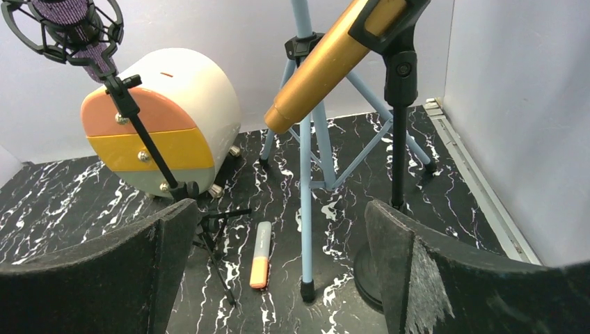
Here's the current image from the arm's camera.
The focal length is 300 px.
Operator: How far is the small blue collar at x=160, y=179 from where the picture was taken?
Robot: not in this picture
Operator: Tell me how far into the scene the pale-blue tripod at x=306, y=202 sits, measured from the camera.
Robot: 38.3 centimeters
